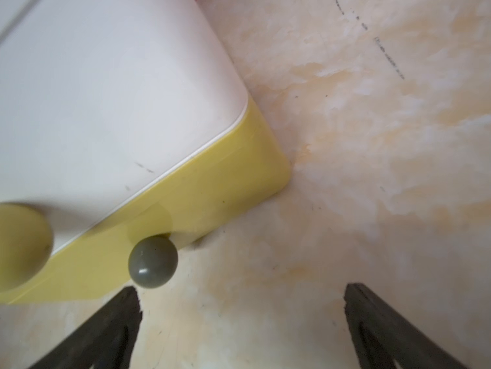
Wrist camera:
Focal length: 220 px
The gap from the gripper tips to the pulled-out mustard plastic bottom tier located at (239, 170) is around 5.7 cm.
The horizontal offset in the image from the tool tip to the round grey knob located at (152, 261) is 5.2 cm to the left.
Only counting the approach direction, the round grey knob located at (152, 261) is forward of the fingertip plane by 3.0 cm.
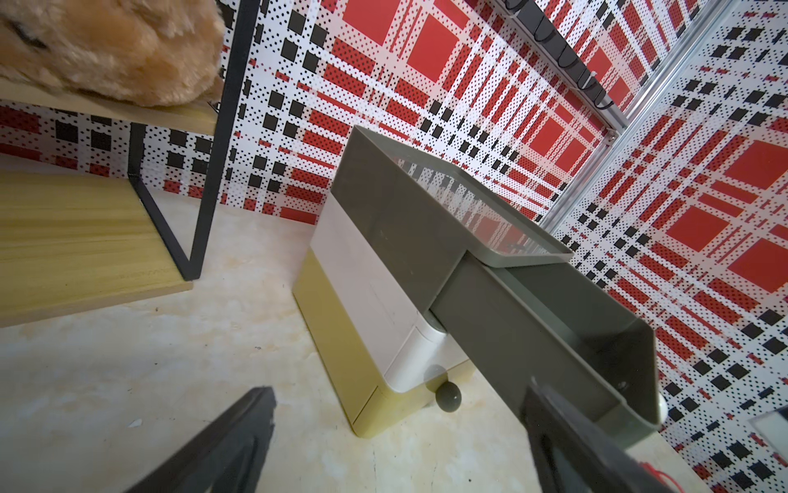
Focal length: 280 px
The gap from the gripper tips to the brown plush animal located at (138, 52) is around 20.3 cm.
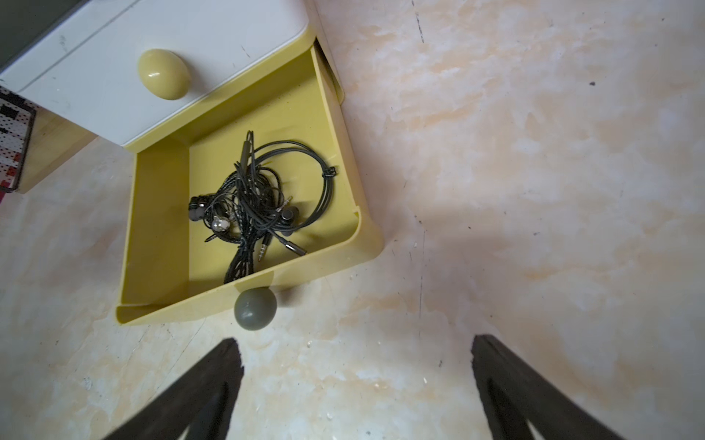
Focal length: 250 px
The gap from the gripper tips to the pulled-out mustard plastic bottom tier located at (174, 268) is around 21.9 cm.
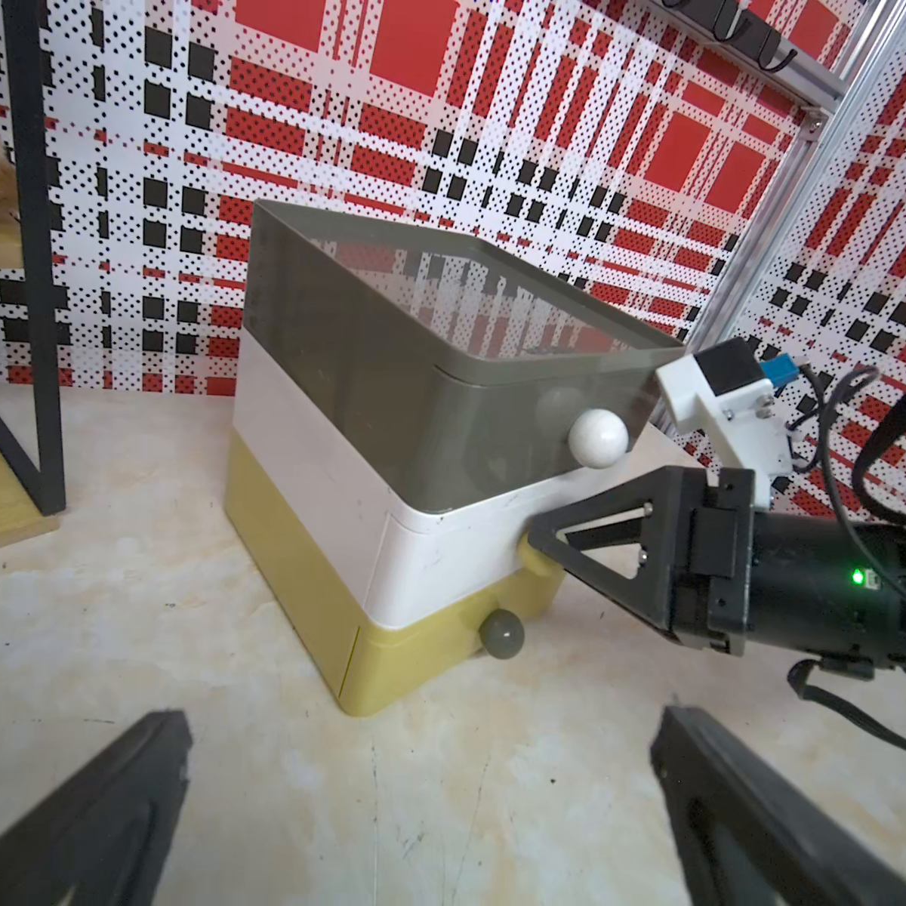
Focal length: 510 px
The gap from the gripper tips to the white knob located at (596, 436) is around 18.5 cm.
